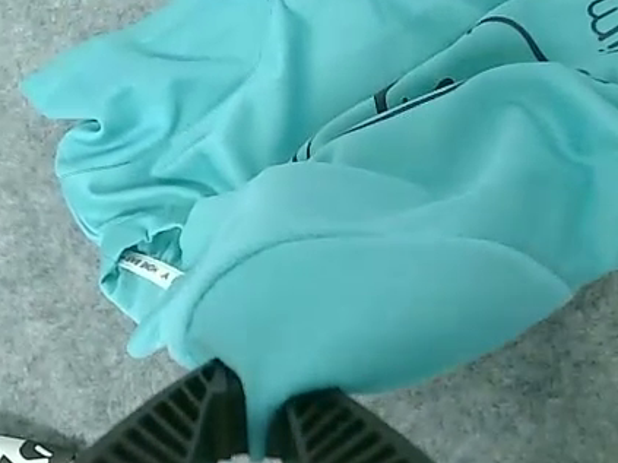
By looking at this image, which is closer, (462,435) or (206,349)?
(206,349)

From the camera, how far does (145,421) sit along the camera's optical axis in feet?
0.348

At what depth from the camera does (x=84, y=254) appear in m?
0.326

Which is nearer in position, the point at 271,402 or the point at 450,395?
the point at 271,402

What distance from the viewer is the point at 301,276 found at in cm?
13.4

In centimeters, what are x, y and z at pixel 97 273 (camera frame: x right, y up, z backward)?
(-10.5, -2.1, -32.3)

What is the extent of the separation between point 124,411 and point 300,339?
0.686 feet

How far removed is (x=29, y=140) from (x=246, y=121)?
5.27 inches

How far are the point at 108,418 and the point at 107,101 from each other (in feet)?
0.484

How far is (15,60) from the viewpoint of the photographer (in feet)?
1.144

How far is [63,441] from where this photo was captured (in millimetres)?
311

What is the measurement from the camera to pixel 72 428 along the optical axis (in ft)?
1.023

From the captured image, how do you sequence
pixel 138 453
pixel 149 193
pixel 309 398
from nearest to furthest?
pixel 138 453
pixel 309 398
pixel 149 193

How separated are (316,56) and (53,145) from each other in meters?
0.147

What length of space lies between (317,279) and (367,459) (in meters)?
0.044

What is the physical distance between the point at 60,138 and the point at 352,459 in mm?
285

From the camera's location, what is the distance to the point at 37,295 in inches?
12.82

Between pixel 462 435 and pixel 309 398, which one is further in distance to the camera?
pixel 462 435

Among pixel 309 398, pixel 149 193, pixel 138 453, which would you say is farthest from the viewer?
pixel 149 193

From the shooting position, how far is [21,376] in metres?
0.320

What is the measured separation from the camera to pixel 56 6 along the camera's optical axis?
350mm

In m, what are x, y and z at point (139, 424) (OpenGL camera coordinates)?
(-0.027, -0.031, -0.105)

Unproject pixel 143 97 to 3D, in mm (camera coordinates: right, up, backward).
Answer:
(-71, 57, -284)
